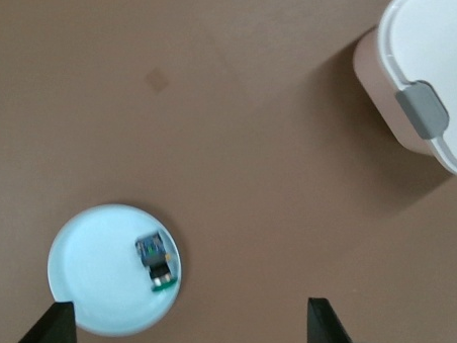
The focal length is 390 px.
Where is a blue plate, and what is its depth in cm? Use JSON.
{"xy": [97, 272], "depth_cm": 57.1}
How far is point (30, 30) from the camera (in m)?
0.54
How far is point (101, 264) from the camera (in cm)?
57.1
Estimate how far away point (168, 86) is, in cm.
56.2
